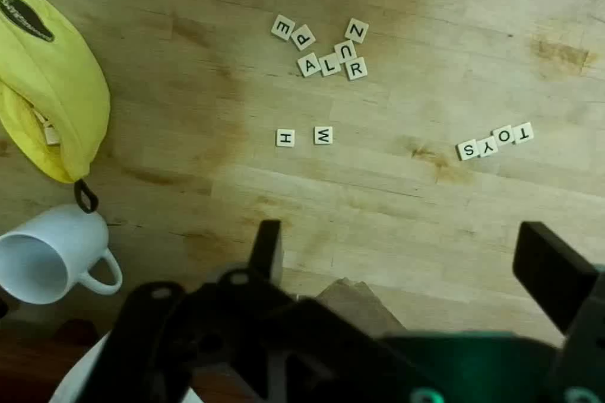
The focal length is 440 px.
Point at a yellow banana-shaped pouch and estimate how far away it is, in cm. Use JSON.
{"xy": [50, 84], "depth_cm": 38.2}
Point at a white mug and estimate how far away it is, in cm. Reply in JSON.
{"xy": [76, 233], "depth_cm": 46.8}
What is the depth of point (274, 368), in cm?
9.7
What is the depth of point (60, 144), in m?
0.41
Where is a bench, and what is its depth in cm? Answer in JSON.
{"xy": [406, 202], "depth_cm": 49.0}
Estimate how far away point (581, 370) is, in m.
0.07
